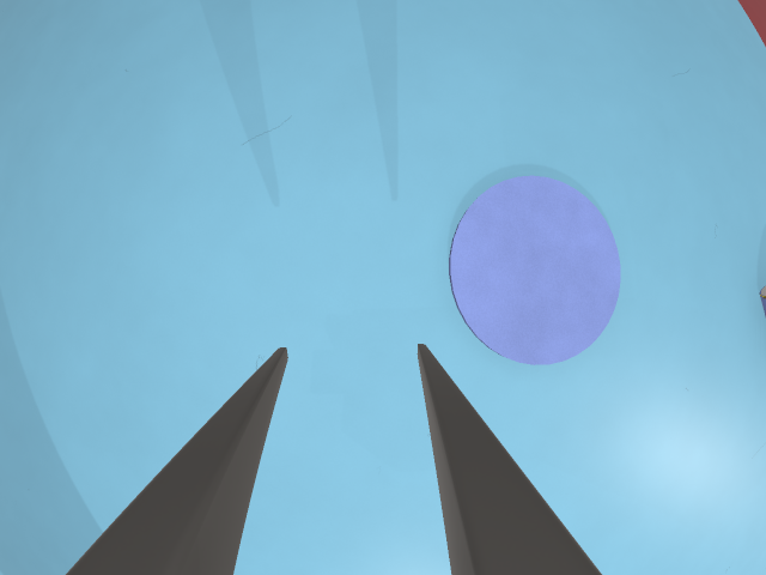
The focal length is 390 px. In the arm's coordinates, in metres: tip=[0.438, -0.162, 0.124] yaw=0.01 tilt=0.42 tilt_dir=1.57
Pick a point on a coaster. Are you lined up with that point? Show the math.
Coaster: at (534, 270)
Spot straight below the gripper: (356, 342)
Error right in the picture ~ 0.084 m
Error up in the picture ~ 0.030 m
Picture right, in the arm's axes = (cos(yaw), sin(yaw)) = (cos(0.01), sin(0.01)) = (1.000, 0.010)
Picture up, in the arm's axes = (-sin(yaw), cos(yaw)) = (-0.010, 1.000)
Move = error right * picture right + error up * picture up = 0.084 * (1.000, 0.010) + 0.030 * (-0.010, 1.000) = (0.084, 0.031) m
New position = tip + move = (0.438, -0.162) + (0.084, 0.031) = (0.522, -0.131) m
Distance to move = sqrt(0.084**2 + 0.031**2) = 0.090 m
Lined up (within 0.02 m)? 0.090 >= 0.02, so no
